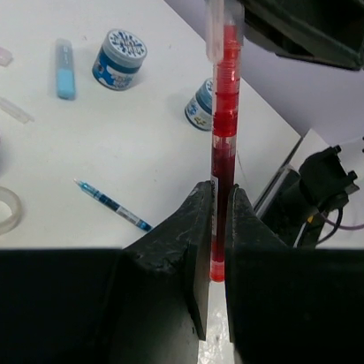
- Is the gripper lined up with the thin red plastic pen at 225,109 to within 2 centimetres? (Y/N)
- N
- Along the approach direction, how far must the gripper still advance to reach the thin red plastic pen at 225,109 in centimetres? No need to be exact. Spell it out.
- one centimetre
